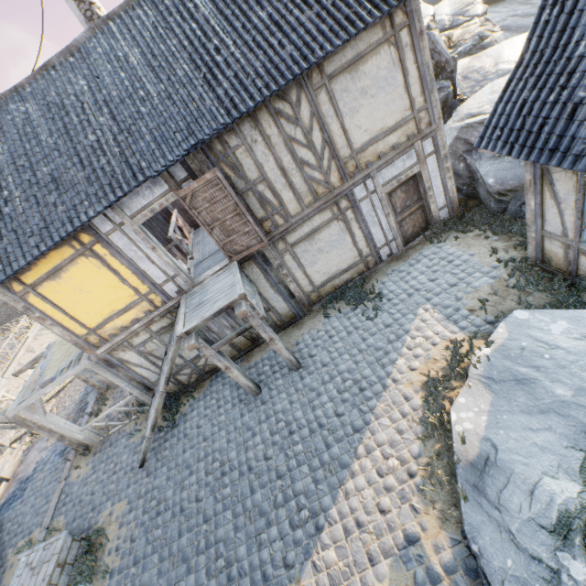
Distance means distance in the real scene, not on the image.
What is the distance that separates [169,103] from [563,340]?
357 inches

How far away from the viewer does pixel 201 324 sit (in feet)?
22.2

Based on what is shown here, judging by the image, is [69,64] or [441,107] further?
[441,107]

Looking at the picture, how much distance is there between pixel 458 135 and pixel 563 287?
550cm

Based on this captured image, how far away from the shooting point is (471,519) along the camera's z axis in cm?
427

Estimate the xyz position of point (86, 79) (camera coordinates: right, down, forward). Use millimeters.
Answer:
(-4944, -5119, 7016)

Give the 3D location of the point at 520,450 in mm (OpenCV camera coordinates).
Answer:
(3495, 2426, 4500)

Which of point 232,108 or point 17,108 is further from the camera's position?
point 17,108

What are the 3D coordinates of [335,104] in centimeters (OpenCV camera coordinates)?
(100, -440, 685)

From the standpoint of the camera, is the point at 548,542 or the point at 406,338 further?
the point at 406,338

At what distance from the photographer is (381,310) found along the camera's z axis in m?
8.33

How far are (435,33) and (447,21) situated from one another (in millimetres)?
13931

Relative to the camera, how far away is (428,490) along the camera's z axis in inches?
198

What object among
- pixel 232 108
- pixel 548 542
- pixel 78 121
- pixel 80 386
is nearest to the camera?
pixel 548 542

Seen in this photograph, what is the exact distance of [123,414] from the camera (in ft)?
36.4

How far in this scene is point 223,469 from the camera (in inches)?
288

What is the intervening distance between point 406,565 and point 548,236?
6636 mm

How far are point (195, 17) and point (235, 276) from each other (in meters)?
5.94

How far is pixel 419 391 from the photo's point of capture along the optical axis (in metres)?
6.26

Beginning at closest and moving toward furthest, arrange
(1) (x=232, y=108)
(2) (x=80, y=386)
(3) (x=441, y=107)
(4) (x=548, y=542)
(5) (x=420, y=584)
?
(4) (x=548, y=542), (5) (x=420, y=584), (1) (x=232, y=108), (3) (x=441, y=107), (2) (x=80, y=386)

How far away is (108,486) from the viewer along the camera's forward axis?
29.1ft

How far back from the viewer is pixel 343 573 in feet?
15.9

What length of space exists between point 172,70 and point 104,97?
1.74 m
